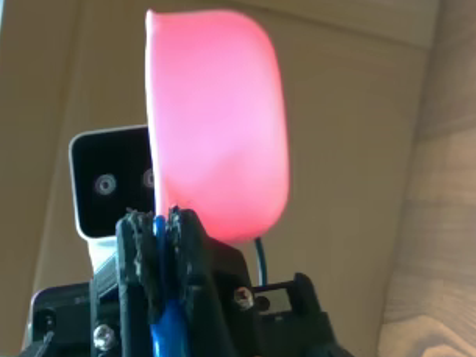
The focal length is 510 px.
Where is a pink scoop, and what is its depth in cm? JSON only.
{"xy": [213, 74], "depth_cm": 12.8}
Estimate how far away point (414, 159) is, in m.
0.86
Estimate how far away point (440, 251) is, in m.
0.73
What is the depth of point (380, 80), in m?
0.87
